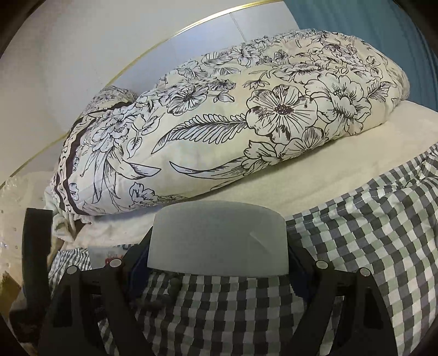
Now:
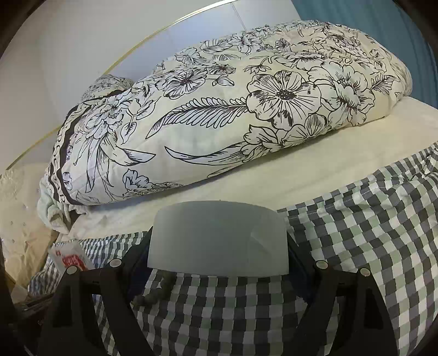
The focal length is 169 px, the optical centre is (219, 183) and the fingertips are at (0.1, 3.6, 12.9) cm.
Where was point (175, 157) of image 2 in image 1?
[179, 172]
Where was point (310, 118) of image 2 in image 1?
[307, 131]
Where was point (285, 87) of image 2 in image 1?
[283, 102]
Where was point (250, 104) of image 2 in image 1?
[249, 120]
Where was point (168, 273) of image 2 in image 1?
[174, 280]
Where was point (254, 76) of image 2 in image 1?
[253, 92]
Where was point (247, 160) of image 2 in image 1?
[247, 174]
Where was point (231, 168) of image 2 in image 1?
[232, 181]
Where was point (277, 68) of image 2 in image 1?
[275, 83]
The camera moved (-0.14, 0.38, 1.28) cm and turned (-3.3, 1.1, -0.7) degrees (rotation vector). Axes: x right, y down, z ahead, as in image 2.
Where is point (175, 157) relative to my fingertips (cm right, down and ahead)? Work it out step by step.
In image 1: (179, 172)
Lens distortion: small
Corrected for the turn = (179, 172) rotated by (3.3, -1.1, 0.7) degrees = (176, 162)
Disparity in y = 162 - 157 = 5 px, too small to triangulate
Depth ≈ 20.5 cm
Right of the camera ≈ -5.5 cm
Down from the camera ≈ -3.3 cm
Offset = (right, down, depth) - fingertips = (-5.5, -3.3, 20.5) - (0.1, 3.6, 12.9) = (-5.6, -6.9, 7.6) cm
Between the fingers? no
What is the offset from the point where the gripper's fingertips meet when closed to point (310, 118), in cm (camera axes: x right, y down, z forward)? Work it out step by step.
In image 1: (307, 131)
Lens distortion: too large to triangulate
Depth ≈ 17.6 cm
Right of the camera ≈ 11.3 cm
Down from the camera ≈ -8.1 cm
Offset = (right, down, depth) - fingertips = (11.3, -8.1, 17.6) - (0.1, 3.6, 12.9) = (11.2, -11.7, 4.7) cm
Between the fingers? no
